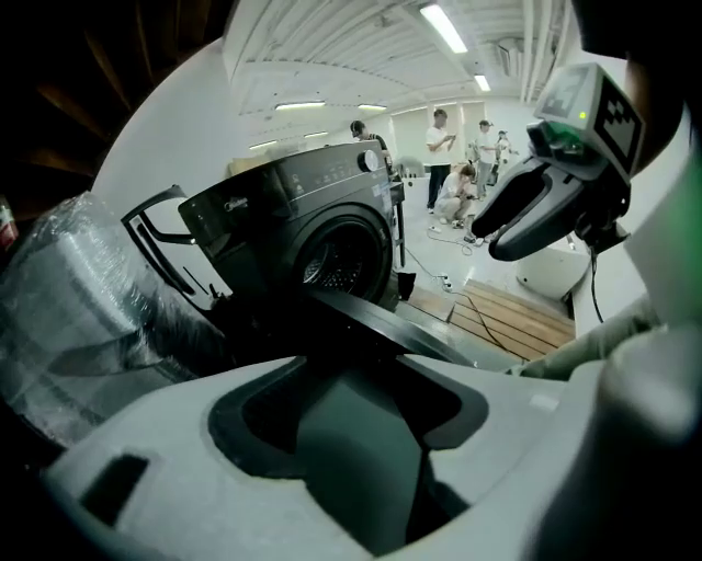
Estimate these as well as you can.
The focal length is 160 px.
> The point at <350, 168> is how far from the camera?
Roughly 40.7 cm from the viewpoint.
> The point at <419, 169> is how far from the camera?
Roughly 280.3 cm from the viewpoint.
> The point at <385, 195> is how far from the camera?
Roughly 55.2 cm from the viewpoint.
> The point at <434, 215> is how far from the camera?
Roughly 249.3 cm from the viewpoint.
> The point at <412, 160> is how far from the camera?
Roughly 281.2 cm from the viewpoint.
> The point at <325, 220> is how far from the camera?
Roughly 42.1 cm from the viewpoint.
